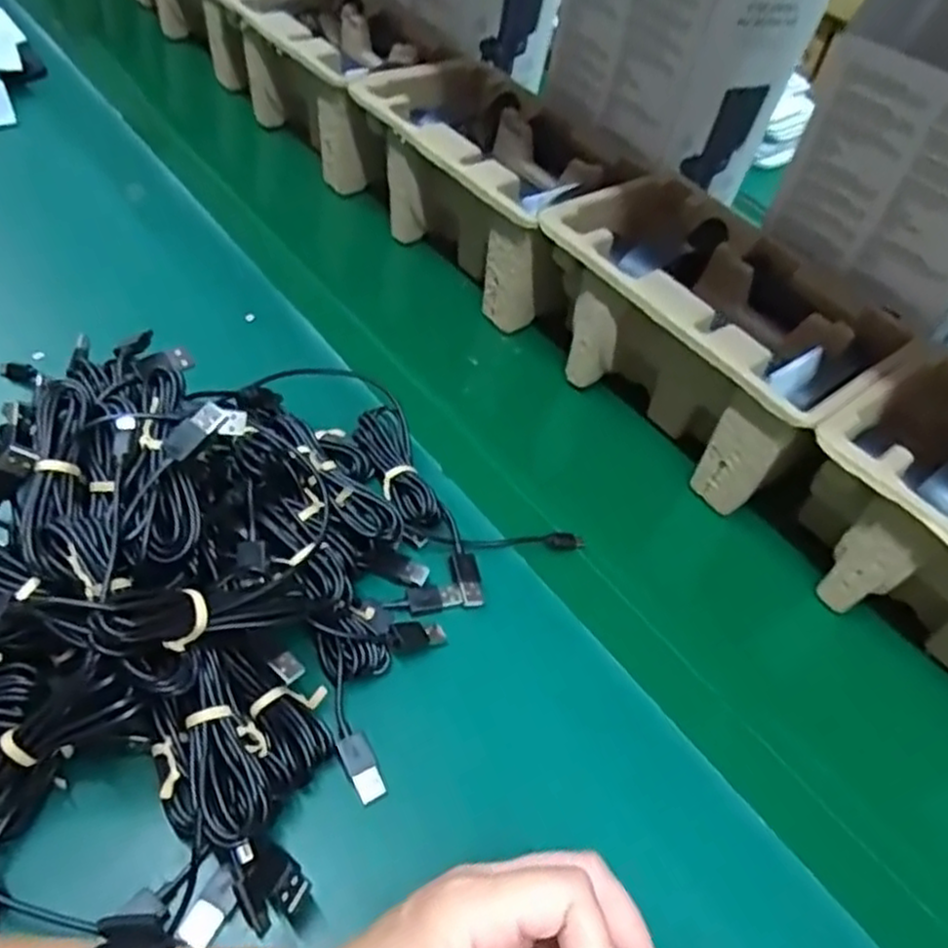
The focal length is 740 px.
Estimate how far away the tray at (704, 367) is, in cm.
51.7
